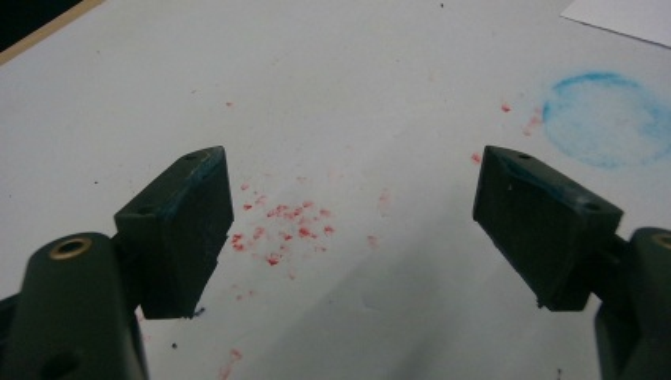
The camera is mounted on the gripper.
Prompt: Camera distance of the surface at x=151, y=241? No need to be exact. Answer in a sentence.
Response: It's 7 cm away.

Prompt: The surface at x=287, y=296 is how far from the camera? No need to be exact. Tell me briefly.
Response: Looks like 13 cm.

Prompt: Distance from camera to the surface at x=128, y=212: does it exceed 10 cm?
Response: nope

